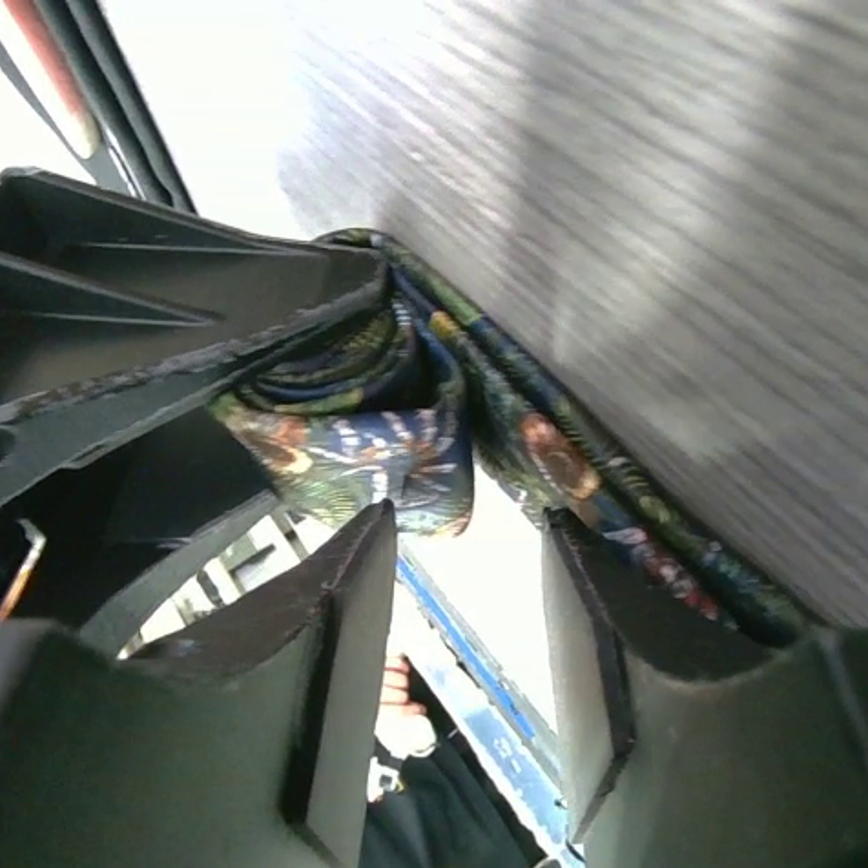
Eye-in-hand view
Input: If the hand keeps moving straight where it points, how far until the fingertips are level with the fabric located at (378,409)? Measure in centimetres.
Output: The approach-axis offset between the TCP and the fabric located at (378,409) is 1.3 centimetres.
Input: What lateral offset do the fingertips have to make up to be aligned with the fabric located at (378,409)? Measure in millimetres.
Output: Relative to the jaws, the side-to-side position of the fabric located at (378,409) is 17 millimetres to the left.
